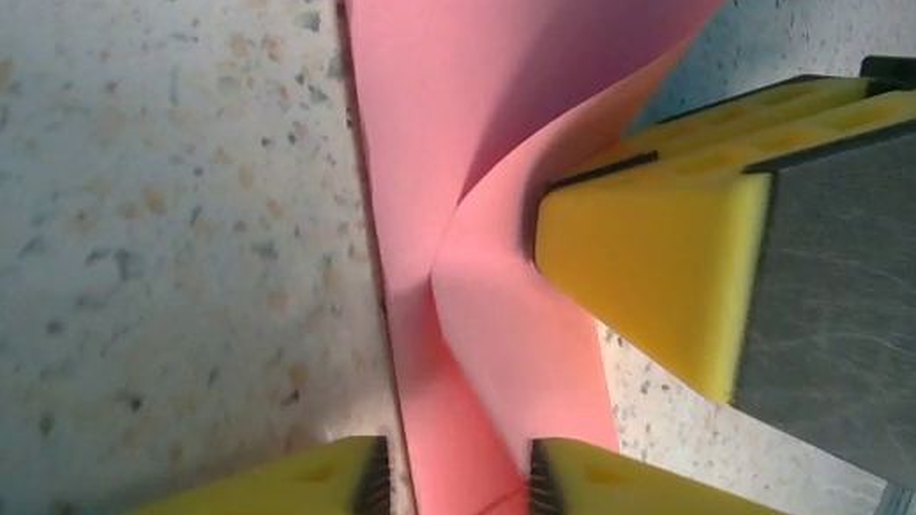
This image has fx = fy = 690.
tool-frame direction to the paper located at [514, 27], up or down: up
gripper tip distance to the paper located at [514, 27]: 7 centimeters
